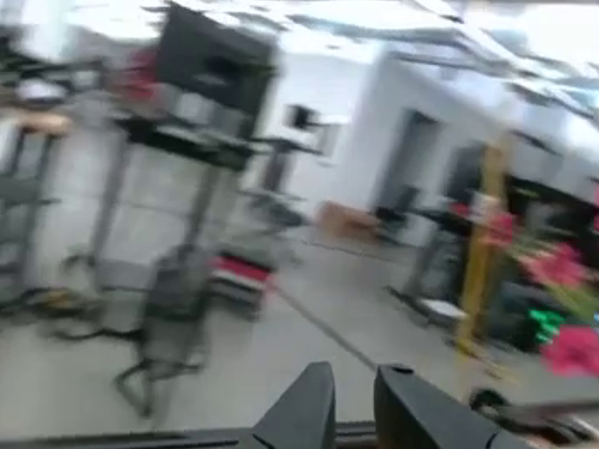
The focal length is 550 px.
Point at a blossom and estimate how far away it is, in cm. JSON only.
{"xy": [575, 352], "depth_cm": 34.5}
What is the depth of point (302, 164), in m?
4.625
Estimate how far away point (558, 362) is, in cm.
35.1
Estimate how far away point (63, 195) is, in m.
3.014
